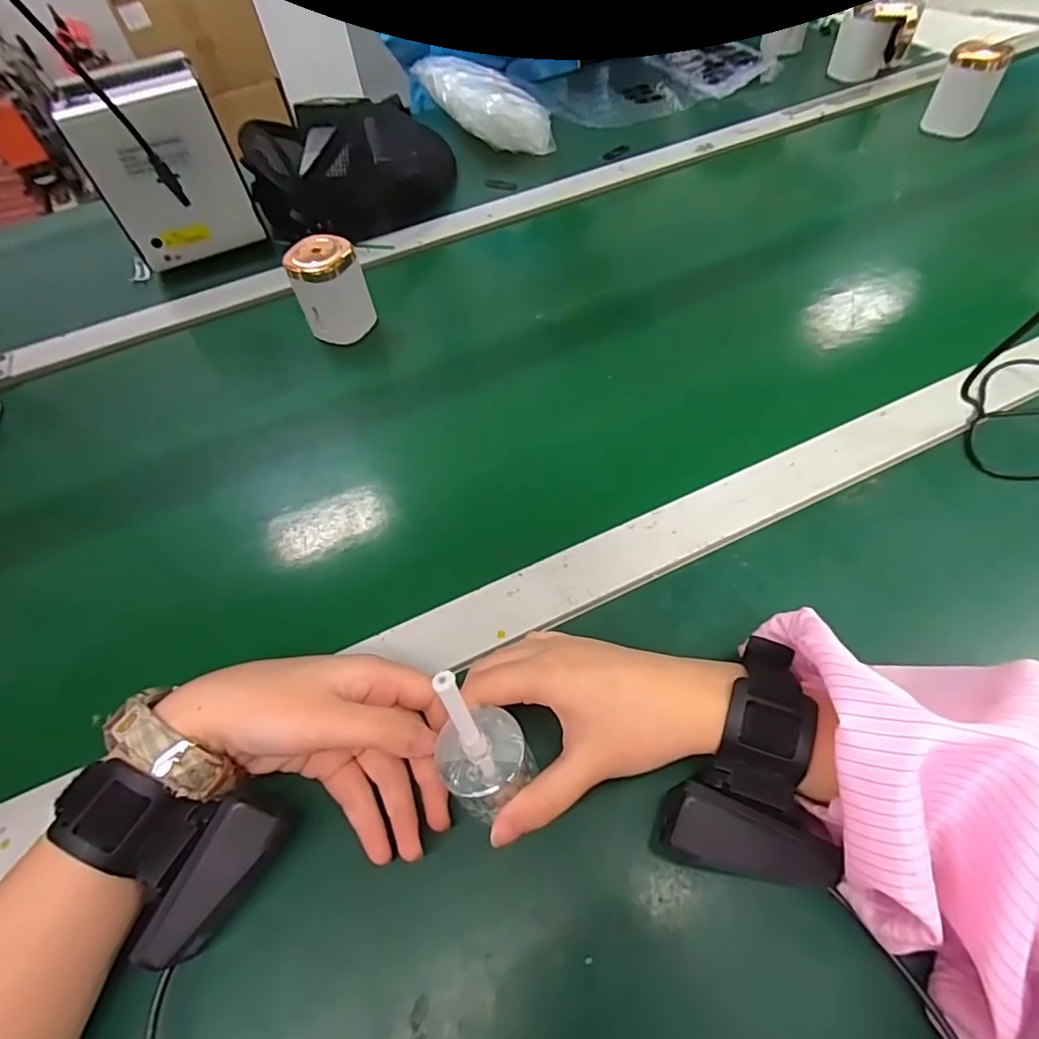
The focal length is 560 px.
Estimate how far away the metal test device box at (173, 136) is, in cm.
57.7
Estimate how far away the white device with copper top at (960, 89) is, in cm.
63.0
